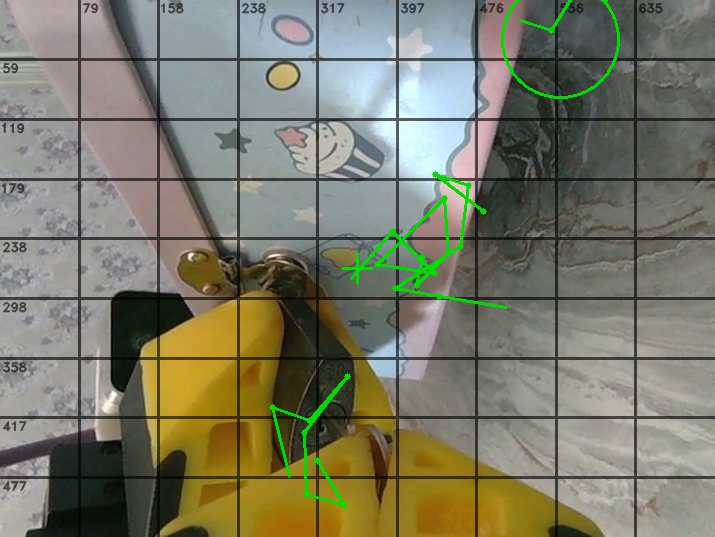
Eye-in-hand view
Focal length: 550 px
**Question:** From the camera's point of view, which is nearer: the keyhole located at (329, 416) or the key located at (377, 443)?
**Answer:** The key.

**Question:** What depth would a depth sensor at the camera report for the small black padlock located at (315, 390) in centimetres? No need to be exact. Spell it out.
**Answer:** Eleven centimetres.

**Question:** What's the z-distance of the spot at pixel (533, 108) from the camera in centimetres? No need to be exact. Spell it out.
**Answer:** Eighteen centimetres.

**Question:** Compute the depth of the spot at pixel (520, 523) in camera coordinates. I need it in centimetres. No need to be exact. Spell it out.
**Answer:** Six centimetres.

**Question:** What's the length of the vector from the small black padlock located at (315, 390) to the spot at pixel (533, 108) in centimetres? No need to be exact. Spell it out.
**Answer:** Thirteen centimetres.

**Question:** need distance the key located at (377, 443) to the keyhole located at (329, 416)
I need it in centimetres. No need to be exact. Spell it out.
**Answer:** Three centimetres.

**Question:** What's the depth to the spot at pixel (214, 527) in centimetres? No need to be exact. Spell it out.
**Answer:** Seven centimetres.

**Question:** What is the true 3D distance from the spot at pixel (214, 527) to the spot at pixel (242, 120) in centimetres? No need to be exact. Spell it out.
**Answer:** Seven centimetres.

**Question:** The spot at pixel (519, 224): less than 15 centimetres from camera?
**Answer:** No.

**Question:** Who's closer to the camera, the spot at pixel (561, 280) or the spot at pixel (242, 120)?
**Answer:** The spot at pixel (242, 120).

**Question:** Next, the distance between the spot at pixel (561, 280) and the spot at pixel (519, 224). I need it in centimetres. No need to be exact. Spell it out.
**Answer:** Three centimetres.

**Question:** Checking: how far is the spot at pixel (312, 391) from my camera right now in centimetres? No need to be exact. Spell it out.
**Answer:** Eleven centimetres.

